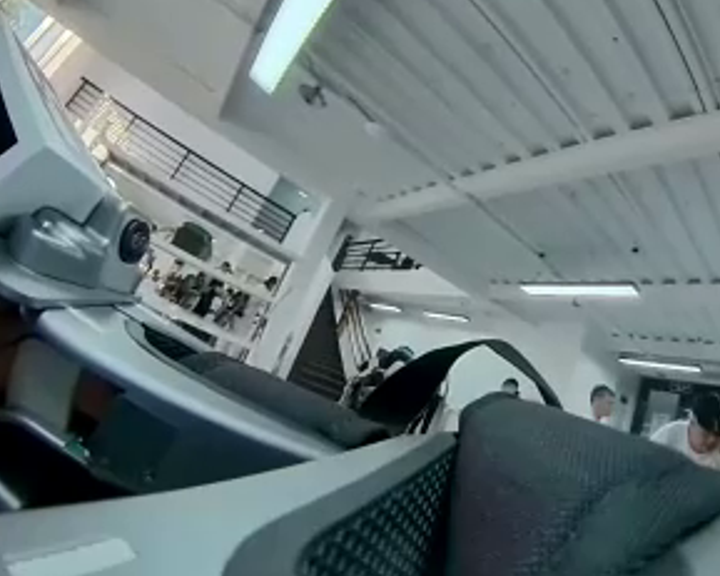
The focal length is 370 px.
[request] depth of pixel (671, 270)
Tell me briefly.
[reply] Looks like 2.75m.
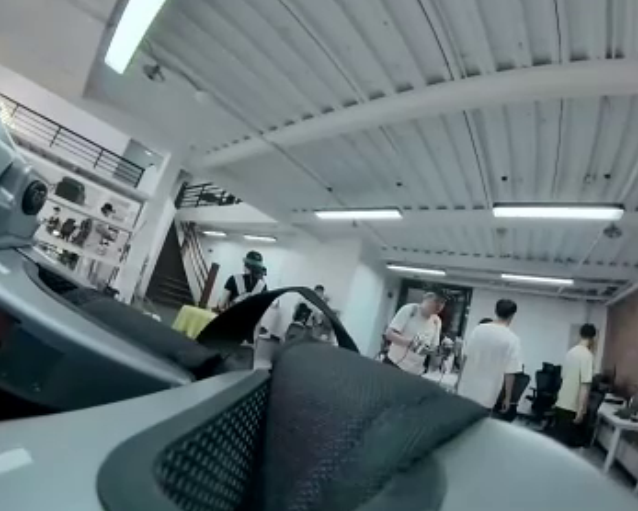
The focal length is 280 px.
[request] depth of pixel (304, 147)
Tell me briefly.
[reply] Looks like 3.12m.
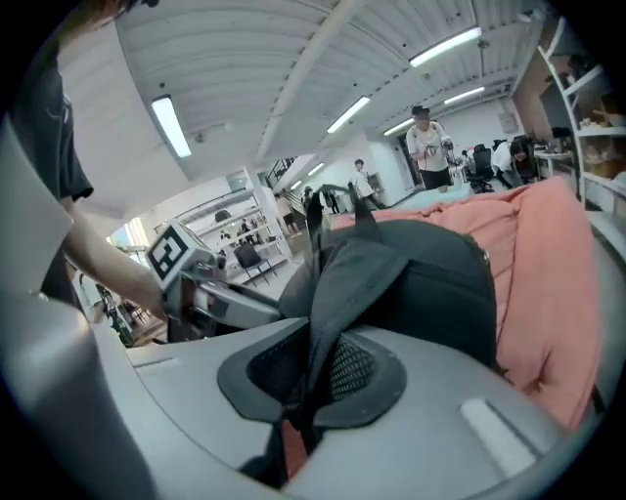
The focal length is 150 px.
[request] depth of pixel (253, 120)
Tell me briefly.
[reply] Looks like 2.15m.
